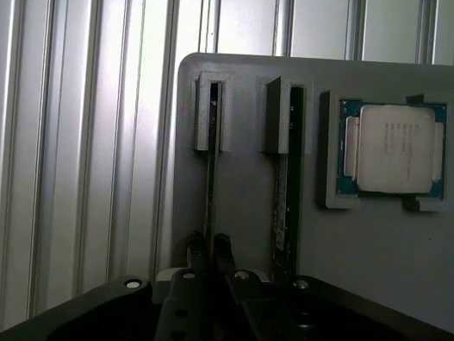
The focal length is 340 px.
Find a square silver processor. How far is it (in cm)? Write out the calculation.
Position in the image: (393, 149)
Edges: (346, 147), (441, 151)
Apparent size = sqrt((441 - 346)^2 + (151 - 147)^2) = 95 px
Physical size: about 4.8 cm
Depth = focal length * physical size / apparent size = 340 * 4.8 / 95 = 17.2 cm
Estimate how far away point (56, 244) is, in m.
0.176
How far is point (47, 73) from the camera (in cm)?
17.7
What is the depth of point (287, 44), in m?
0.181
